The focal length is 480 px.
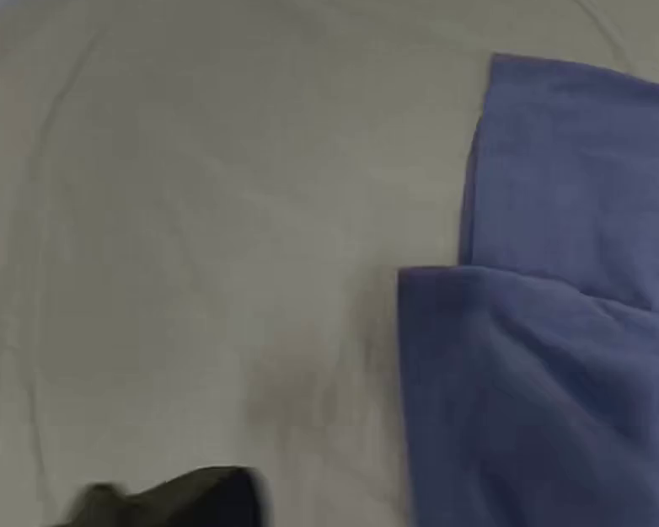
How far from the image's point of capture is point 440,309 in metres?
0.193

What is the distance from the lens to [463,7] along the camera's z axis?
0.337 metres

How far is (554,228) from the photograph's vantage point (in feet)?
0.684

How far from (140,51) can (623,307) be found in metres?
0.397

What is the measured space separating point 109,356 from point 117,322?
0.056 ft

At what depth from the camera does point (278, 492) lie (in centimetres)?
17.0

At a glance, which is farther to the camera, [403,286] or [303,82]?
[303,82]

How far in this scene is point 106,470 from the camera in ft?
0.613

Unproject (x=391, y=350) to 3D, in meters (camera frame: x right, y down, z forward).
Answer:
(0.024, 0.035, 0.192)

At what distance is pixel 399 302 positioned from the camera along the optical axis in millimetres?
201

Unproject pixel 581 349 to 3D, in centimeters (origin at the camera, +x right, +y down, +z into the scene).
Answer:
(9.7, 3.5, 16.7)

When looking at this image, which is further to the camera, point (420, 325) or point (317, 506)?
point (420, 325)

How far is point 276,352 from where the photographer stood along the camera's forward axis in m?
0.201

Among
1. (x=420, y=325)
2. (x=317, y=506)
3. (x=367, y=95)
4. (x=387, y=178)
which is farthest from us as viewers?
(x=367, y=95)

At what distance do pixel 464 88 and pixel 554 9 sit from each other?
0.148 m

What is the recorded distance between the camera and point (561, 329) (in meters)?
0.175

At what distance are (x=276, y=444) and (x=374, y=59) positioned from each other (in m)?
0.245

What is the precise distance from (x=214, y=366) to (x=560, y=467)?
0.145 meters

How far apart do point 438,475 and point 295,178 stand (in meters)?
0.162

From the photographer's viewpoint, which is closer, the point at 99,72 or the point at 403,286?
the point at 403,286

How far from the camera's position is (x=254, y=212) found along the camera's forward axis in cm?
24.5

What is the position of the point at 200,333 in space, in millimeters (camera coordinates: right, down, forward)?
(-59, 31, 213)

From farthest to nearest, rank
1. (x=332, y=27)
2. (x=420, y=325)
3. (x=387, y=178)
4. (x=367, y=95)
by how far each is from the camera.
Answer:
(x=332, y=27) > (x=367, y=95) > (x=387, y=178) > (x=420, y=325)
